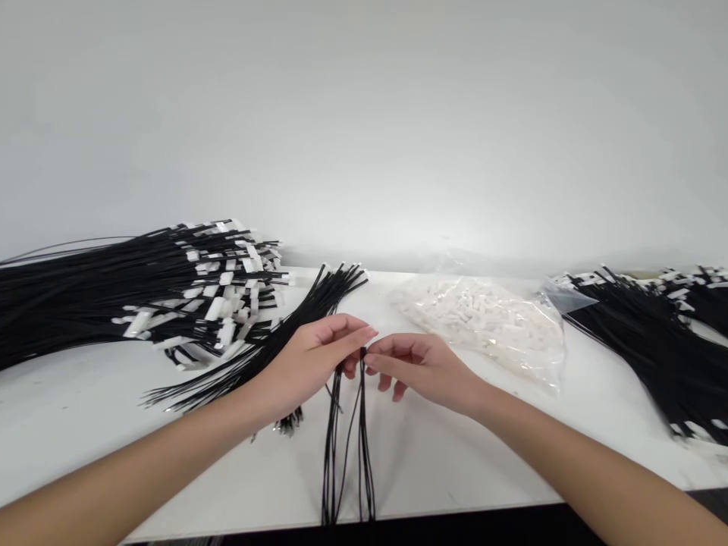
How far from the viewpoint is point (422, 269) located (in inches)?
18.46

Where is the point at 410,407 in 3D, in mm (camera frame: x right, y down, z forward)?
(52, 196, 260)

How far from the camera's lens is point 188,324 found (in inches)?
11.80

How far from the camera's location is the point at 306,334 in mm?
222

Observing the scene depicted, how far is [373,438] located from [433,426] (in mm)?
63

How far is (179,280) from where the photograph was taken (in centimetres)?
29.7

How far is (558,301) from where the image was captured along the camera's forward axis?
0.37 m

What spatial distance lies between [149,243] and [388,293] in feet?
1.13

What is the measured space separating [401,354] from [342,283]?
0.700 feet

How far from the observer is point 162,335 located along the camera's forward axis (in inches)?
11.63

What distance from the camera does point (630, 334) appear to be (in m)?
0.32

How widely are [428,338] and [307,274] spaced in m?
0.32

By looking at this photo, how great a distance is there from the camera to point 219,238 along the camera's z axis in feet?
1.16

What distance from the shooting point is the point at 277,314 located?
369 mm

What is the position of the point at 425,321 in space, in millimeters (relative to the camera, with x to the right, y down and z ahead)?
(95, 99, 361)

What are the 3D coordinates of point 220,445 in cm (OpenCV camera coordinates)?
(-9.5, 15.4, 17.5)
